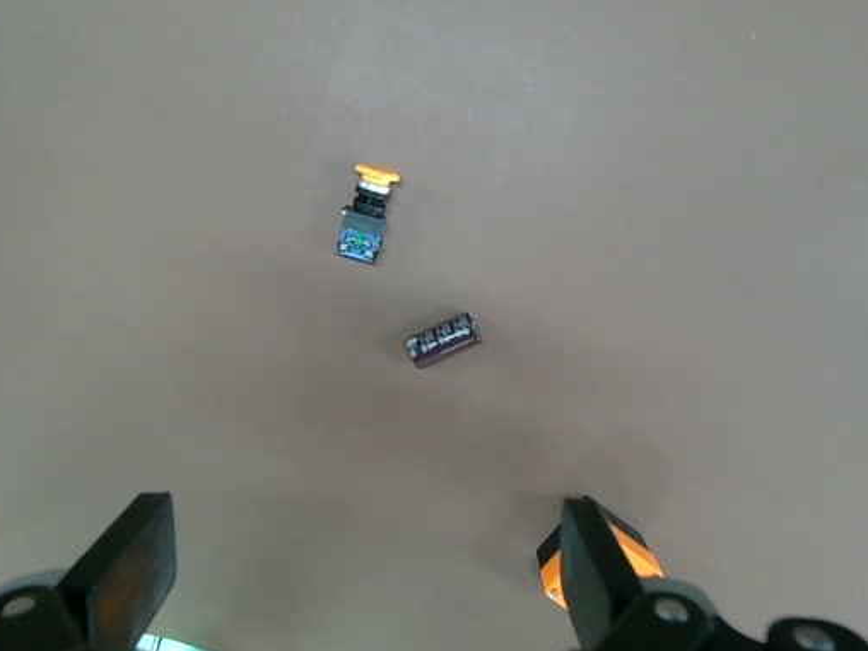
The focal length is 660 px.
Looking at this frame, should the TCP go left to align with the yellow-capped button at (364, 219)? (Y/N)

Y

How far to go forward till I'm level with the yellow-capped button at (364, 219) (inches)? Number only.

16.0

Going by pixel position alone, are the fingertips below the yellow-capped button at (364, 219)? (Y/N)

Y

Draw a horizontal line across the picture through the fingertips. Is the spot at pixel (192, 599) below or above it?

below

